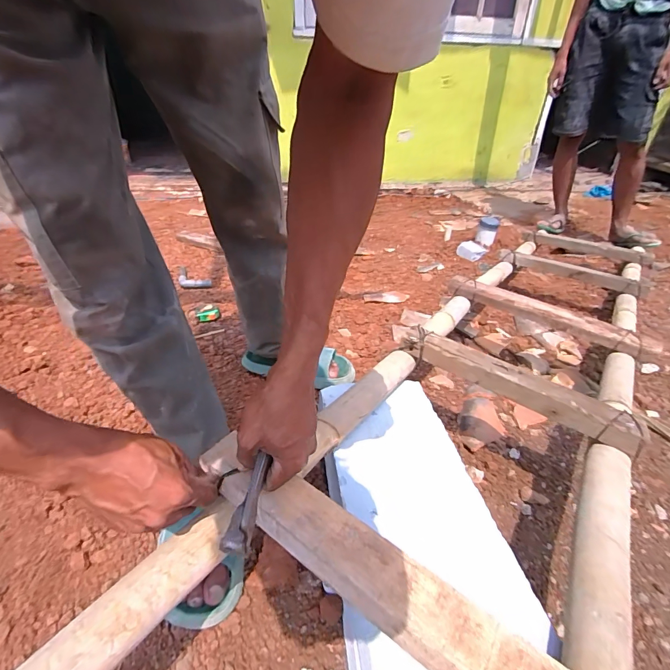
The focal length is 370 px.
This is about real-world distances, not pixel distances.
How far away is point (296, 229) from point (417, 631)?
1.135ft

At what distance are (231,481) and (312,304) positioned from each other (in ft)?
0.710

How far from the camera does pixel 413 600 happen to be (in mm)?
313

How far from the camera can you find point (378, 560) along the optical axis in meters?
0.338

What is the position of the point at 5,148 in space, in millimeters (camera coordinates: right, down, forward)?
(-294, -166, 328)

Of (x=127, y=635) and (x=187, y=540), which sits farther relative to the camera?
(x=187, y=540)

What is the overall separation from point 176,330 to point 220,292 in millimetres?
907

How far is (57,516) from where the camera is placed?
0.610 meters

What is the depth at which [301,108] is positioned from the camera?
0.309m

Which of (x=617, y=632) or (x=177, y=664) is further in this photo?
(x=177, y=664)

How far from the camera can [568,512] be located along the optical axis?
0.666 m

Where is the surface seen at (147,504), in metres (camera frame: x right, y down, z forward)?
(-0.160, 0.144, 0.315)

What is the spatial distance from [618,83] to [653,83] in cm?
12.1

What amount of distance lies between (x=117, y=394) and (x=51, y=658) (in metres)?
0.696

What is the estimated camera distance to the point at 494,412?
884 mm

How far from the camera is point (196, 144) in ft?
1.639

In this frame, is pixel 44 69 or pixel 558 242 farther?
pixel 558 242

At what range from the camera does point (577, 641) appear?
341 millimetres

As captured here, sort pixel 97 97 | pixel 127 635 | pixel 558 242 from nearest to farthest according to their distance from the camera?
pixel 127 635 < pixel 97 97 < pixel 558 242

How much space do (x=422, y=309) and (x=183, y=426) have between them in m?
0.954

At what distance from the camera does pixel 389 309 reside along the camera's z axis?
4.164ft

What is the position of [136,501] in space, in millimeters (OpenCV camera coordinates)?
(-168, 141, 311)

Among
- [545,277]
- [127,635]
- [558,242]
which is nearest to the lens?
[127,635]
